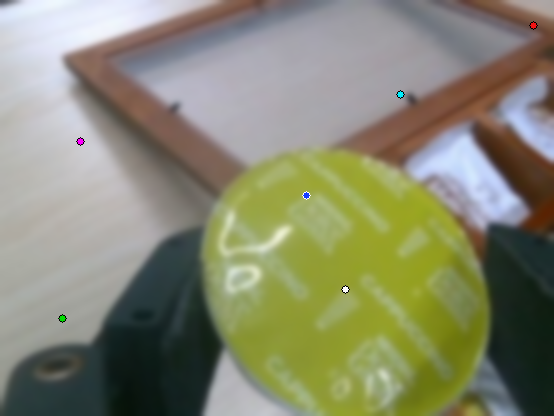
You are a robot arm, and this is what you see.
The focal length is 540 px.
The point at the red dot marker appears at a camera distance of 33.7 centimetres.
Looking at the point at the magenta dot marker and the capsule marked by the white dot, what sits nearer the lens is the capsule marked by the white dot.
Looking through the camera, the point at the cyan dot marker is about 34.3 centimetres away.
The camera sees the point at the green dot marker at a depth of 23.4 centimetres.
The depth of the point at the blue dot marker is 9.8 centimetres.
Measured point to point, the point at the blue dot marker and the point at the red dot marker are 30.8 centimetres apart.
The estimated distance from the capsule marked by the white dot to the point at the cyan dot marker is 27.6 centimetres.
